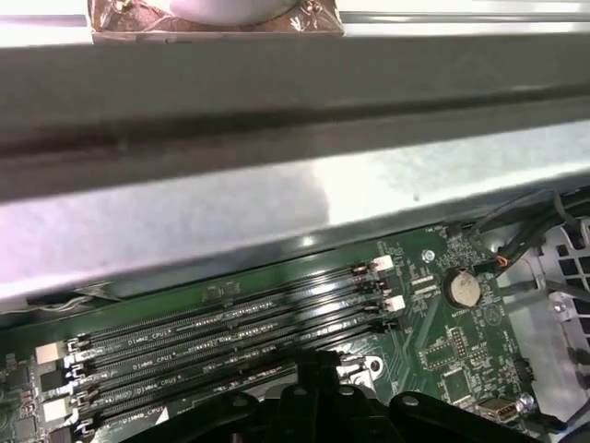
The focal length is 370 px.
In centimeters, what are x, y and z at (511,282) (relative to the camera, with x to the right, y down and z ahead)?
(14.9, 3.9, 25.0)

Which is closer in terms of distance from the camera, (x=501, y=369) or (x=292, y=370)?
(x=292, y=370)

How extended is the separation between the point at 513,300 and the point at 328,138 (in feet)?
0.863

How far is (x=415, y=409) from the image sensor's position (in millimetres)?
100

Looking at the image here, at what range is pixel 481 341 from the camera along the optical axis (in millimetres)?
214

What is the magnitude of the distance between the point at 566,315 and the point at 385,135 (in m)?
0.287

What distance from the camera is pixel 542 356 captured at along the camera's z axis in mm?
241

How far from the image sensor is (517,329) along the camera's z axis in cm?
24.0

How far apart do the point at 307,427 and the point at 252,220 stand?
73mm

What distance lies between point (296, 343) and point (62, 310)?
104mm

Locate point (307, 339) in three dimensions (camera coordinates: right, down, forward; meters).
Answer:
(0.006, 0.057, 0.183)

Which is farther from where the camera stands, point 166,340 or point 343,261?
point 343,261

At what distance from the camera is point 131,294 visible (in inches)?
6.53

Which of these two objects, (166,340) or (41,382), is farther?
(166,340)

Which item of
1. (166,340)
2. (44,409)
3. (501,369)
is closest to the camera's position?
(44,409)

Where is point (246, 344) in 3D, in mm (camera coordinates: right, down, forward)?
(-23, 57, 174)

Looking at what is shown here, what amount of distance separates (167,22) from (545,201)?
271 millimetres

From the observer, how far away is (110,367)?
154mm

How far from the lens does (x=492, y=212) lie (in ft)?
0.744

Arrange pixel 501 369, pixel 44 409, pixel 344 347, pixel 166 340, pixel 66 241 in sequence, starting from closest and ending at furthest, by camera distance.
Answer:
pixel 66 241 < pixel 44 409 < pixel 166 340 < pixel 344 347 < pixel 501 369

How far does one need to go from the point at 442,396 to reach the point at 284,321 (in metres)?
0.099

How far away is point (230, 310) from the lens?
0.175 meters

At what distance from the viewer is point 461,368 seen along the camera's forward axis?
20.6cm
